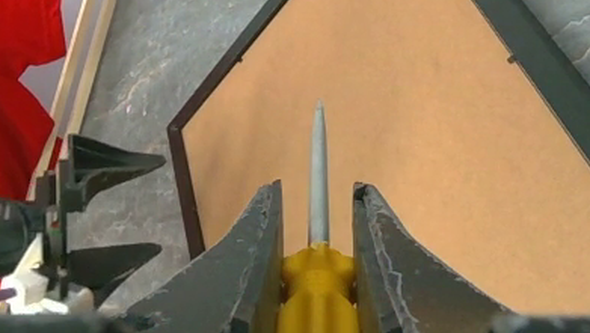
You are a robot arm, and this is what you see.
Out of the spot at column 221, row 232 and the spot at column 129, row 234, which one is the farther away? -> the spot at column 129, row 234
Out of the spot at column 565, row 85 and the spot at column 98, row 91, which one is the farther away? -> the spot at column 98, row 91
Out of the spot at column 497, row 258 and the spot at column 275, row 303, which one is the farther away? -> the spot at column 497, row 258
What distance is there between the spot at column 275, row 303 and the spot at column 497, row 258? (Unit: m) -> ~0.271 meters
